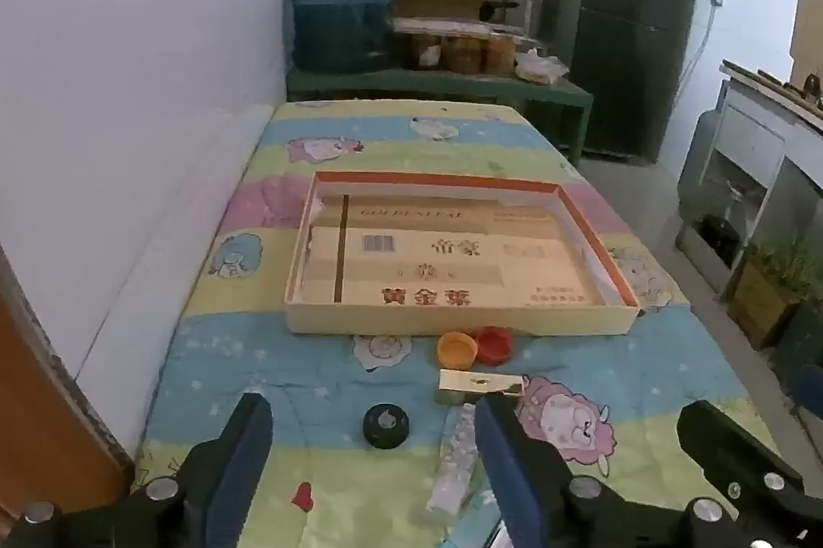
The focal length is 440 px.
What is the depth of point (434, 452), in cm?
26.7
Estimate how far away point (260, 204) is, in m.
0.500
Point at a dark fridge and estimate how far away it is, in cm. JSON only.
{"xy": [625, 16], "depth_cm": 159.2}
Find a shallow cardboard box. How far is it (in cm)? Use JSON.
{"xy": [460, 322], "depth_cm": 33.6}
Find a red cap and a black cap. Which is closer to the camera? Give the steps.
Red cap: at (494, 343), depth ≈ 33.2 cm
Black cap: at (386, 426), depth ≈ 27.1 cm
Compare the depths: 27.1 < 33.2
Closer: black cap
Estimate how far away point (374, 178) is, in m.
0.503
